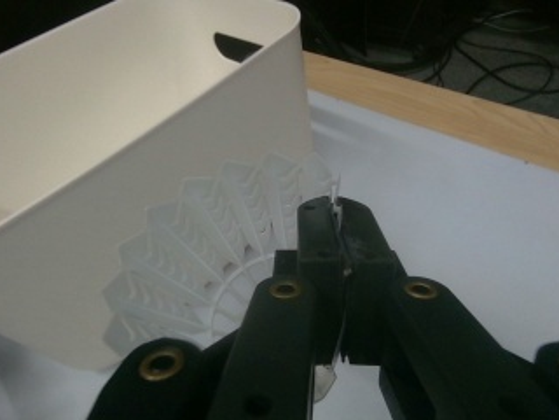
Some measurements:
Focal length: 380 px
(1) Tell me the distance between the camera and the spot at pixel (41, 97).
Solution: Approx. 307 millimetres
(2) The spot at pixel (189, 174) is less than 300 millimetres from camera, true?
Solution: Yes
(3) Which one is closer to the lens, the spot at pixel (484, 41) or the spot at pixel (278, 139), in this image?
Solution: The spot at pixel (278, 139)
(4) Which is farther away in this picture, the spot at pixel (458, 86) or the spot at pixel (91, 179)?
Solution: The spot at pixel (458, 86)
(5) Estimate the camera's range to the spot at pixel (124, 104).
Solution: Approx. 357 millimetres
